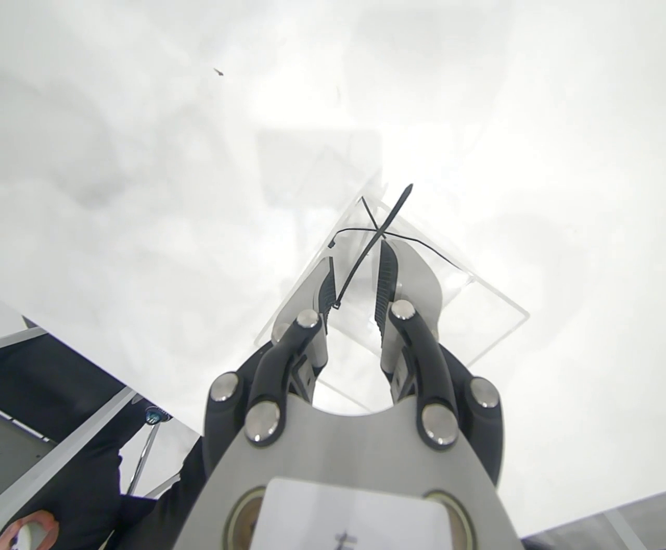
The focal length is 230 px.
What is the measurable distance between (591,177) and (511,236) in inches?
1.76

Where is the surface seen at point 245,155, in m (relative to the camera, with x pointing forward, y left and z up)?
(0.127, 0.059, 0.056)

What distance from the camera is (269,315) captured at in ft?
0.530

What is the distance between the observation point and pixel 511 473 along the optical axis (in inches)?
7.85

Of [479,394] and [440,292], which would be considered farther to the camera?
[440,292]

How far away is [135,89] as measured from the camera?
0.119 metres

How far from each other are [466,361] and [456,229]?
9.7cm

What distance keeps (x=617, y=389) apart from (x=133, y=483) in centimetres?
168.1

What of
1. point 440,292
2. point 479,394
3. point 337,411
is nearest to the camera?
point 479,394

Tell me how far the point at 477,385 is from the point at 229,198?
0.482 feet

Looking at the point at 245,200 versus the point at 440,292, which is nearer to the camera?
the point at 440,292

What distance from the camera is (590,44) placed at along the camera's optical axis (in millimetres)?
100

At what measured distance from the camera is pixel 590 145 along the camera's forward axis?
114 millimetres

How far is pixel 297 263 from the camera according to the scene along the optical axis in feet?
0.480

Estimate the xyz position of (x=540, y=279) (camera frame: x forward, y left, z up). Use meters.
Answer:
(0.139, -0.113, -0.013)

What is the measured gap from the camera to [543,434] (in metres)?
0.182

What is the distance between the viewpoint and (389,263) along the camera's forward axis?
0.346 ft

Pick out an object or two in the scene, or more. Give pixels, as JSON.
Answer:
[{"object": "clear plate", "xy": [488, 312]}, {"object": "zip tie", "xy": [389, 221]}]
